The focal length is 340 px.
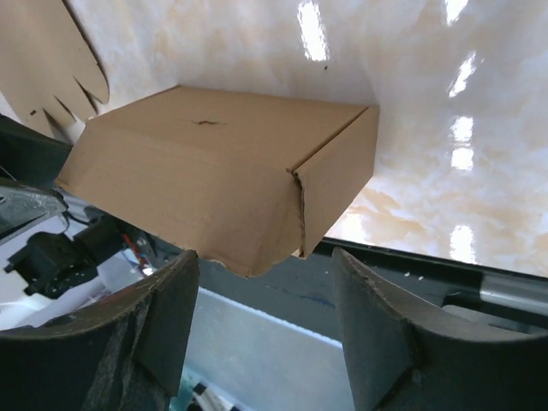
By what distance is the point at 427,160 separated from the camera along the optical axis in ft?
0.663

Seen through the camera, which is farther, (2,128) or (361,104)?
(2,128)

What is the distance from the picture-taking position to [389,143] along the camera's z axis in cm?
21.1

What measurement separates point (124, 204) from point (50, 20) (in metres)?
0.294

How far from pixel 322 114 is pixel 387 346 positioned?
0.151 metres

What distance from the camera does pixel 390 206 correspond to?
0.772 feet

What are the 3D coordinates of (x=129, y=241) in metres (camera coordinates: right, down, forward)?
(-0.237, 0.055, 0.549)

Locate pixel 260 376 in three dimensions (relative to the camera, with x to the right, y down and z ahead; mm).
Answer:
(-22, 276, 547)

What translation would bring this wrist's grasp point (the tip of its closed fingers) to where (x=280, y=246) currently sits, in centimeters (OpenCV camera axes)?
(0.7, -0.3, 0.3)

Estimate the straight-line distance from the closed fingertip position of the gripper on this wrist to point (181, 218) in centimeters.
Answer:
4.6

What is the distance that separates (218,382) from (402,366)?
753 millimetres

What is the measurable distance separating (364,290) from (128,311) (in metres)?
0.062

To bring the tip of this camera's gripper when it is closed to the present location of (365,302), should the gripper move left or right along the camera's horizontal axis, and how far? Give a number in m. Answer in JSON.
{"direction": "right", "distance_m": 0.029}

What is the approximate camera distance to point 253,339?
0.482 metres

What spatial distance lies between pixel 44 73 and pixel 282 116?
0.380 m

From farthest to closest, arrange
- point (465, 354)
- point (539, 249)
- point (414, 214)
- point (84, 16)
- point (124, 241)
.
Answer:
1. point (124, 241)
2. point (84, 16)
3. point (414, 214)
4. point (539, 249)
5. point (465, 354)

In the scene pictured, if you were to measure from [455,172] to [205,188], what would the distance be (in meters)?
0.144

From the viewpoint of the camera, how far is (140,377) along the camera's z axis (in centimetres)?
7.8

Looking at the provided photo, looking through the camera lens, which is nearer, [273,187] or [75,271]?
[273,187]

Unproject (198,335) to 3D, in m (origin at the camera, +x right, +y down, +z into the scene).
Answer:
(-0.141, 0.237, 0.624)

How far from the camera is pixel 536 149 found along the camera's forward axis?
0.166 meters

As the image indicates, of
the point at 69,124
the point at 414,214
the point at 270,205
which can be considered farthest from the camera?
the point at 69,124

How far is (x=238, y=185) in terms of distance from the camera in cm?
15.4

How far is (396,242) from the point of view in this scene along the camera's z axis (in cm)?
25.0

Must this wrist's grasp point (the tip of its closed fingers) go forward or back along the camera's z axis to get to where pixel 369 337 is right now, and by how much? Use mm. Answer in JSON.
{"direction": "back", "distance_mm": 59}

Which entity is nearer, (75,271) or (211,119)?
(211,119)

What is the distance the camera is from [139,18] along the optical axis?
0.279m
